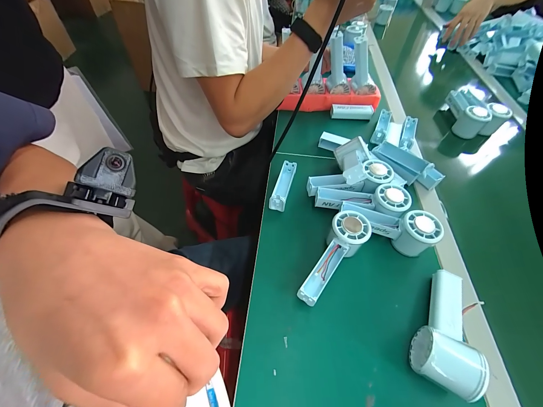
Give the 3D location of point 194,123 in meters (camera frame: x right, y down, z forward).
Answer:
(-0.193, -0.202, 0.605)

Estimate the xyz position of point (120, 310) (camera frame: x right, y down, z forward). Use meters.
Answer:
(-0.068, 0.048, 0.108)

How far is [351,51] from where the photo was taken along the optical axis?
80.6 centimetres

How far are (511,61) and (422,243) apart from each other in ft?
2.90

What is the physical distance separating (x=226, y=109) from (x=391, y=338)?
17.98 inches

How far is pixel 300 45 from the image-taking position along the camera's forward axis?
0.41 meters

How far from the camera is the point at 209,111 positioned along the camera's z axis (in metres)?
0.59

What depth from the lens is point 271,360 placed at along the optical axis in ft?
1.00

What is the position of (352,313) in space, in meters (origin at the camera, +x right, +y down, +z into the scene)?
(0.116, 0.158, 0.345)

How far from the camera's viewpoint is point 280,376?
0.29 m

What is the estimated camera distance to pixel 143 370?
10.1 cm

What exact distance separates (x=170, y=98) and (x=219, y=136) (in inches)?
5.54

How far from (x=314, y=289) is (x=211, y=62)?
396mm

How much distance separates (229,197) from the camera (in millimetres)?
703

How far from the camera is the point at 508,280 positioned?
874mm

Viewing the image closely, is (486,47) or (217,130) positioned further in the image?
(486,47)

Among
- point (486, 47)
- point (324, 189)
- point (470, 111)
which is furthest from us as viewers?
point (486, 47)

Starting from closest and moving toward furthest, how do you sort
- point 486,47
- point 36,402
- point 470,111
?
1. point 36,402
2. point 470,111
3. point 486,47

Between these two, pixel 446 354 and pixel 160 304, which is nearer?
pixel 160 304

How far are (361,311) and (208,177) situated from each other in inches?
19.66

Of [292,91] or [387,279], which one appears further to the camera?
[292,91]

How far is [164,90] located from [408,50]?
1.64 meters

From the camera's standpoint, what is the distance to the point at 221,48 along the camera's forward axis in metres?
0.39
